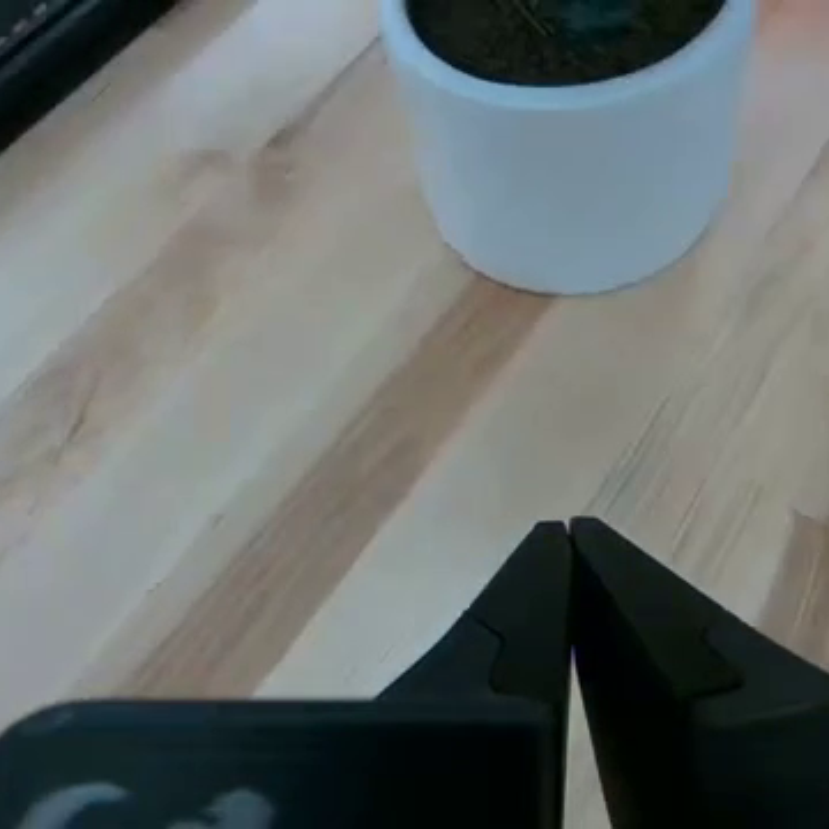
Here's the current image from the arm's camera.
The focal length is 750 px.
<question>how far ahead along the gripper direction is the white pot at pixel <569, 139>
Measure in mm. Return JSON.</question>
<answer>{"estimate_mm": 93}</answer>
